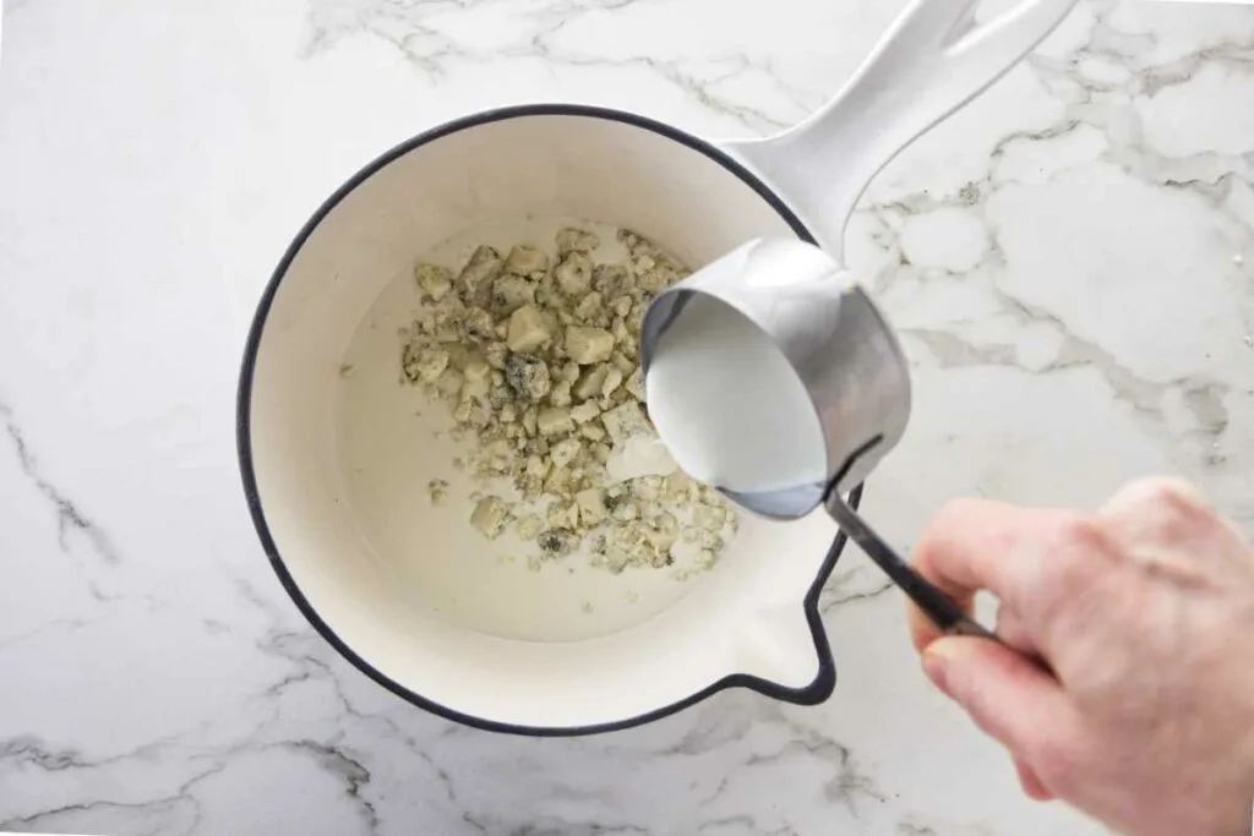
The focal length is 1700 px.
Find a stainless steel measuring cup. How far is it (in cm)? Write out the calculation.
Location: (829, 378)
Endpoints: (746, 244), (949, 630)
Size in the image = sqrt((949 - 746)^2 + (630 - 244)^2) = 436 px
True size ≈ 12.5 cm
Distance = focal length * true size / size in the image = 1700 * 12.5 / 436 = 48.7 cm
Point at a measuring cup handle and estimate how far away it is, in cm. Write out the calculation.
Location: (904, 573)
Endpoints: (827, 501), (998, 640)
Size in the image = sqrt((998 - 827)^2 + (640 - 501)^2) = 220 px
True size ≈ 6.2 cm
Distance = focal length * true size / size in the image = 1700 * 6.2 / 220 = 47.9 cm
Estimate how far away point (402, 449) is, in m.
0.62
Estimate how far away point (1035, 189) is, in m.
0.62
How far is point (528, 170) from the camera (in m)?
0.59
